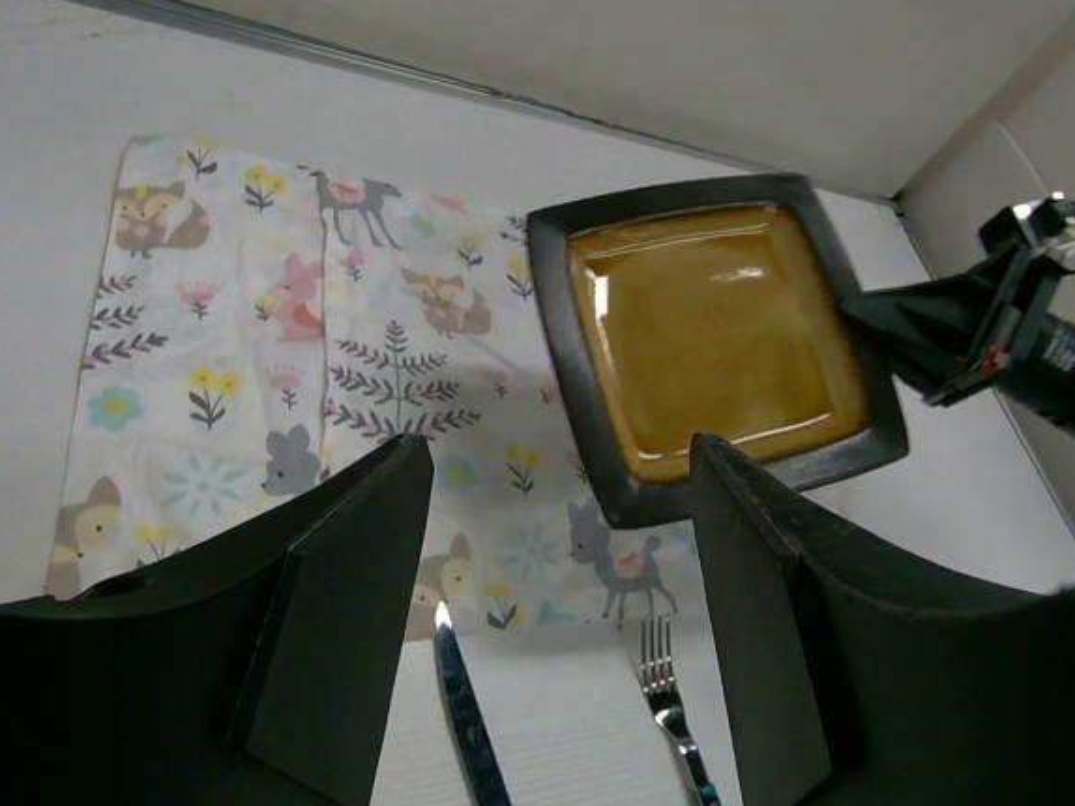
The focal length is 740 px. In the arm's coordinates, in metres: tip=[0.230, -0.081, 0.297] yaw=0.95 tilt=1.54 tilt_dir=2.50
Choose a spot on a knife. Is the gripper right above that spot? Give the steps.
Knife: at (472, 741)
Spot straight below the gripper: (317, 719)
Offset right in the picture ≈ 0.080 m
Offset up in the picture ≈ -0.004 m
Picture right, in the arm's axes = (cos(yaw), sin(yaw)) = (cos(0.95), sin(0.95)) = (0.582, 0.813)
Picture up, in the arm's axes = (-sin(yaw), cos(yaw)) = (-0.813, 0.582)
Move = offset right × picture right + offset up × picture up = 0.080 × (0.582, 0.813) + (-0.004) × (-0.813, 0.582) = (0.050, 0.063) m
New position = tip + move = (0.230, -0.081) + (0.050, 0.063) = (0.280, -0.018) m
Length of the move = √(0.050² + 0.063²) = 0.080 m
Lined up (within 0.02 m)? 0.080 ≥ 0.02, so no
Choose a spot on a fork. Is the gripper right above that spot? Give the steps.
Fork: at (660, 685)
Spot straight below the gripper: (317, 719)
Offset right in the picture ≈ 0.201 m
Offset up in the picture ≈ 0.037 m
Picture right, in the arm's axes = (cos(yaw), sin(yaw)) = (cos(0.95), sin(0.95)) = (0.582, 0.813)
Picture up, in the arm's axes = (-sin(yaw), cos(yaw)) = (-0.813, 0.582)
Move = offset right × picture right + offset up × picture up = 0.201 × (0.582, 0.813) + 0.037 × (-0.813, 0.582) = (0.087, 0.185) m
New position = tip + move = (0.230, -0.081) + (0.087, 0.185) = (0.317, 0.104) m
Length of the move = √(0.087² + 0.185²) = 0.204 m
Lined up (within 0.02 m)? 0.204 ≥ 0.02, so no
